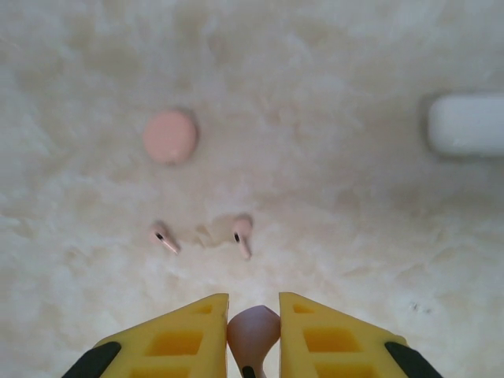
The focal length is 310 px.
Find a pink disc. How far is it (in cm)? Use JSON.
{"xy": [170, 135], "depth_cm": 27.0}
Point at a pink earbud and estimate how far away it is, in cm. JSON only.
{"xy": [242, 224], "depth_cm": 25.5}
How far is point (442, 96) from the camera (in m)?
0.244
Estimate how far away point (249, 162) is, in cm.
26.9
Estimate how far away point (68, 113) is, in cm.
32.6
